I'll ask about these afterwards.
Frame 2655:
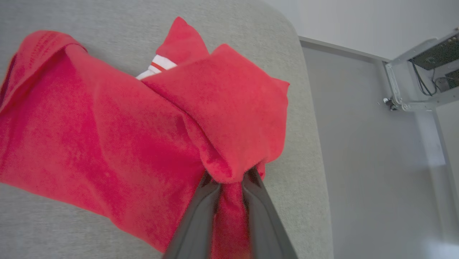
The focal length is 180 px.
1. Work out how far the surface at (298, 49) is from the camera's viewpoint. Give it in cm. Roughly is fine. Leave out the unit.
28
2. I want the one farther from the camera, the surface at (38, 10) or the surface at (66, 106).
surface at (38, 10)
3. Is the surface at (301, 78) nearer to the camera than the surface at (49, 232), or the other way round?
surface at (49, 232)
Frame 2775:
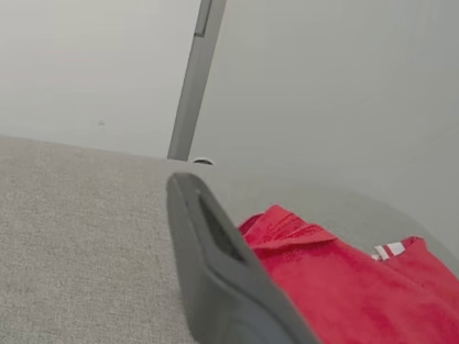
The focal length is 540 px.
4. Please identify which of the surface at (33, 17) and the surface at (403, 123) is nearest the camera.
surface at (33, 17)
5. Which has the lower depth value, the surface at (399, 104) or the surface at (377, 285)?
surface at (377, 285)
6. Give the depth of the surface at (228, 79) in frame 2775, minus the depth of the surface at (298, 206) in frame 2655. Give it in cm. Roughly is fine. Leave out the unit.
50
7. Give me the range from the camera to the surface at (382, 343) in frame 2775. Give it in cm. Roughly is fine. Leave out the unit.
34
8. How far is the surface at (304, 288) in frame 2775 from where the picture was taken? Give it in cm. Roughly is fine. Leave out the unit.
35
